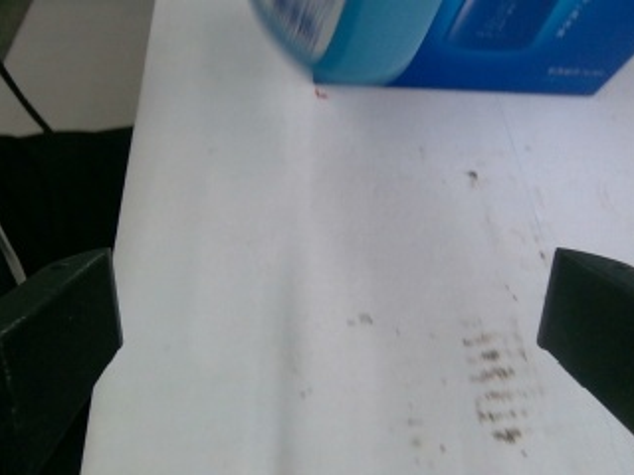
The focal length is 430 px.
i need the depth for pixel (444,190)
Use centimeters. I'd estimate 32 centimeters.
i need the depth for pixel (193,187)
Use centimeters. I'd estimate 30 centimeters.
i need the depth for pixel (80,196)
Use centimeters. I'd estimate 39 centimeters.
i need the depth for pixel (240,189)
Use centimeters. I'd estimate 31 centimeters.
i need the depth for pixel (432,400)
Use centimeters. I'd estimate 26 centimeters.
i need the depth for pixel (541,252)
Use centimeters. I'd estimate 31 centimeters.
